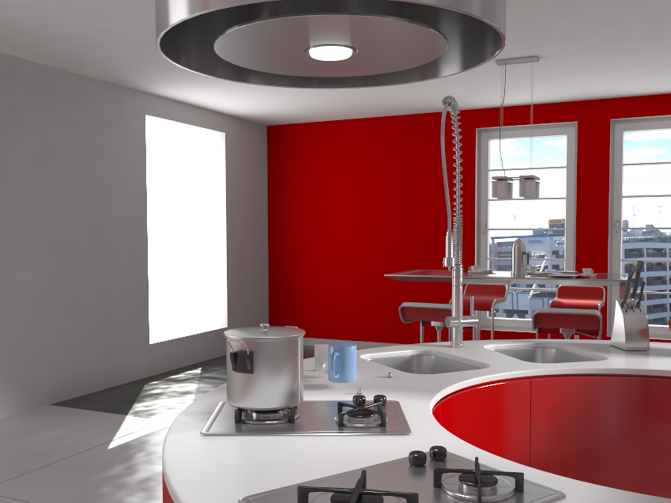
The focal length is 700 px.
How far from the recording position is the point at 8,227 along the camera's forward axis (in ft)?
16.5

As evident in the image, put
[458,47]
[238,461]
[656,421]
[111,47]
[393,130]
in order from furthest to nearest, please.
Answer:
[393,130], [111,47], [656,421], [458,47], [238,461]

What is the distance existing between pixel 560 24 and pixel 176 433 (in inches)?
151

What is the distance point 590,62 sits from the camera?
537cm

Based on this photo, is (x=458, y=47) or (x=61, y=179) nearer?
(x=458, y=47)

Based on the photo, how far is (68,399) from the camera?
5.52 meters

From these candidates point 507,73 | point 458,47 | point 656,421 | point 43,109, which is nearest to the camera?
point 458,47

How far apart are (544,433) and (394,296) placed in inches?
218

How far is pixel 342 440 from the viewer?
145cm

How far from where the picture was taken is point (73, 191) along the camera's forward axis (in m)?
5.59

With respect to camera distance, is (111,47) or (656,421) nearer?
(656,421)

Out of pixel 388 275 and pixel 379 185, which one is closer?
pixel 388 275

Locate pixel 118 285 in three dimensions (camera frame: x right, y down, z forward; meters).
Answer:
(-1.89, 0.30, 6.06)

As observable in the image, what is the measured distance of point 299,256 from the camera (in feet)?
27.0

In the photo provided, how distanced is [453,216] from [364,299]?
4.49 feet

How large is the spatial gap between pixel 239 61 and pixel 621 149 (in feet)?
20.5

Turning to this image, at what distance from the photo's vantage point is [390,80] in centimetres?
163

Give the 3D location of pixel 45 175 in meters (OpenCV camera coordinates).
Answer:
(-2.21, -0.57, 5.33)

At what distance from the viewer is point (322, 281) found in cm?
812

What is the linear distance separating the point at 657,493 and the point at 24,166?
4638mm

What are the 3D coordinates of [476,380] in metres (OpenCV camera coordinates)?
(0.42, 0.38, 2.09)

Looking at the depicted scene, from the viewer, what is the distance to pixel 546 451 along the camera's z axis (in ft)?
7.32

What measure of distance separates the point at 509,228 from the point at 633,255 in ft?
4.00
